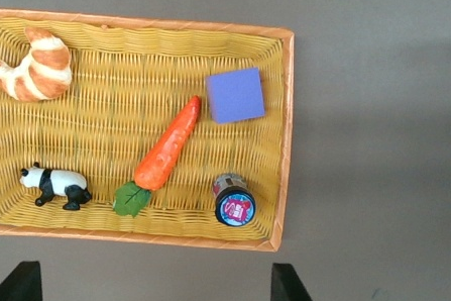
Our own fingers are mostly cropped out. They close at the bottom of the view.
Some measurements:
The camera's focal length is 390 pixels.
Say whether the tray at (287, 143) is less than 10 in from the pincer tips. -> No
